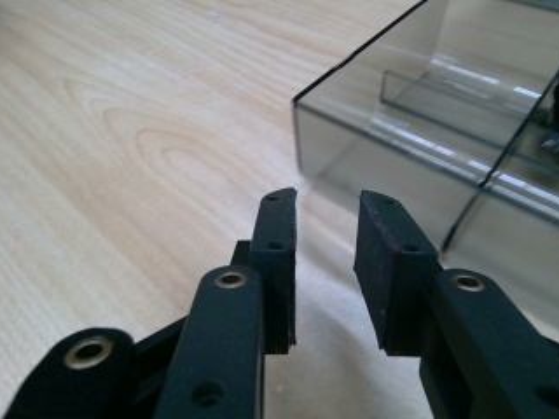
Of the box near (414, 112) and the point at (444, 313), the shallower in depth is the point at (444, 313).
The distance of the box near (414, 112) from the point at (55, 264) is about 169 millimeters.
The depth of the point at (55, 264) is 146 millimeters.
The depth of the point at (126, 252) is 147 millimeters.
The range from the camera to the point at (439, 35) is 199 millimeters.
From where the picture was taken, the point at (48, 21) is about 284 millimeters away.
The distance between the lens and the point at (103, 48) is 251 millimeters.
The point at (126, 75) appears at a camera distance of 226 millimeters.
